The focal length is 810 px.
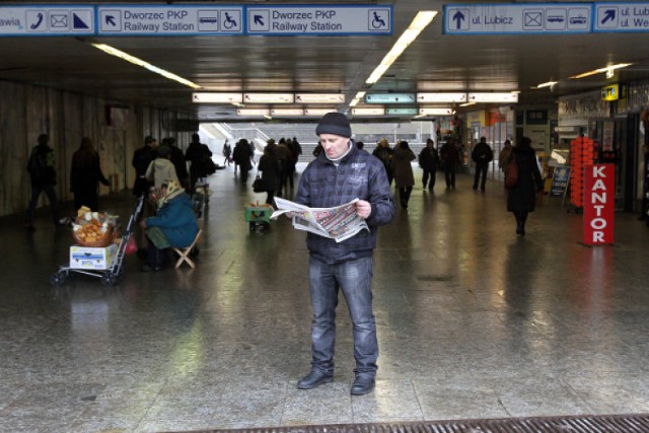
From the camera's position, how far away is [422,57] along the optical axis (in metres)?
13.7

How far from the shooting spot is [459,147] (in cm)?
3834

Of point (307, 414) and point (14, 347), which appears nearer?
point (307, 414)

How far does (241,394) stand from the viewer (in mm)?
5059

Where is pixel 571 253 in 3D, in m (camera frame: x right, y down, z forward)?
(3.38, 0.50, 11.05)

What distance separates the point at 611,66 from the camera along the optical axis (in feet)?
48.2

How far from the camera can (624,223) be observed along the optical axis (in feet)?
48.2

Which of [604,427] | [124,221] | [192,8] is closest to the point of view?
[604,427]

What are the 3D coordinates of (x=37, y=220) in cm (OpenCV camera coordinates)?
(-567, 8, 1593)

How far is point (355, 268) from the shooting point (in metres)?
4.99

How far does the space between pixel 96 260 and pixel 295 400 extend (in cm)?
458

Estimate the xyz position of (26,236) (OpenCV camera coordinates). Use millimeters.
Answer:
(-4873, 332, 13234)

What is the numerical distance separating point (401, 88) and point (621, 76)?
6.49 metres

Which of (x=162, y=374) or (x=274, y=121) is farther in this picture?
(x=274, y=121)

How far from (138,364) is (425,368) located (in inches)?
80.0

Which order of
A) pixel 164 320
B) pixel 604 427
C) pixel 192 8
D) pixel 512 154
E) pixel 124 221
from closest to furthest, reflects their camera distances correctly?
pixel 604 427 → pixel 164 320 → pixel 192 8 → pixel 512 154 → pixel 124 221

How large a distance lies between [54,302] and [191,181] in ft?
47.9

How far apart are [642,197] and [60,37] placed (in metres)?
11.5

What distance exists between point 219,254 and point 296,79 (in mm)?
7631

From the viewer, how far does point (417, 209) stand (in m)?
18.0

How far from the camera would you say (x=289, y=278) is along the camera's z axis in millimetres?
9211

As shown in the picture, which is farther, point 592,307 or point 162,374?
point 592,307

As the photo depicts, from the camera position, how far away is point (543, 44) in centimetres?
1177
